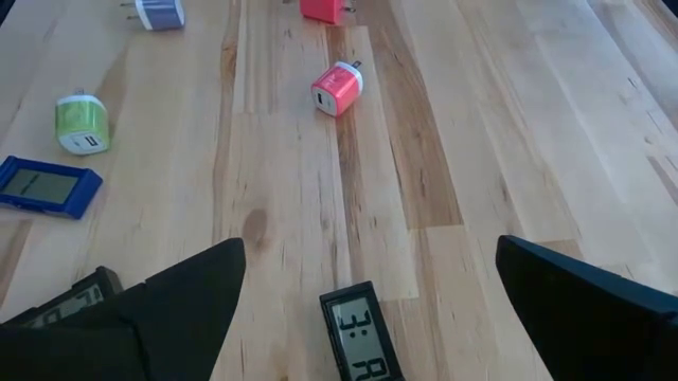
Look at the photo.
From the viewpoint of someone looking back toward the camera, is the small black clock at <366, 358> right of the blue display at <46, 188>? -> no
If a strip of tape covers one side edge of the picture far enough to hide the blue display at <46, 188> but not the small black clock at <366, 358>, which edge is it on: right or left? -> left
